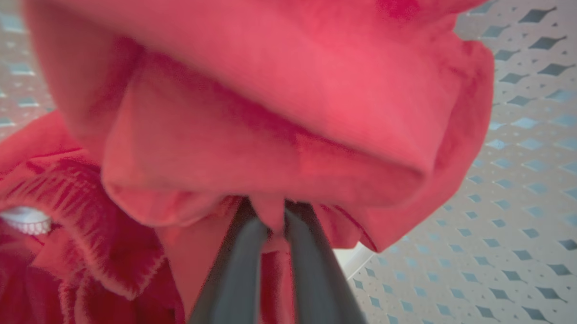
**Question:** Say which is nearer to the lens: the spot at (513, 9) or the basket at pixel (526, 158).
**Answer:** spot at (513, 9)

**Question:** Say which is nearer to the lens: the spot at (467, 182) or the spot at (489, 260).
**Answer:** spot at (489, 260)

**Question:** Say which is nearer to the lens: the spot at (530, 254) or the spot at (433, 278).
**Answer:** spot at (530, 254)

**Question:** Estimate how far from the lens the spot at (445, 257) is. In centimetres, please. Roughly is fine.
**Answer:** 15

